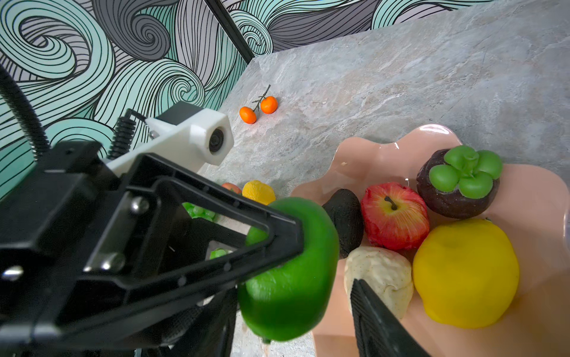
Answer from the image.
The point at (125, 221) appears at a camera distance of 7.5 centimeters.
Between the point at (56, 85) and the point at (125, 221), the distance is 59.4 centimeters.
The distance between the lens and the point at (140, 218) is 8.2 centimeters.
The point at (446, 115) is more remote from the camera than the point at (60, 261) by 22.8 centimeters.
Of the point at (56, 85) and the point at (180, 126), the one sitting further away is the point at (56, 85).
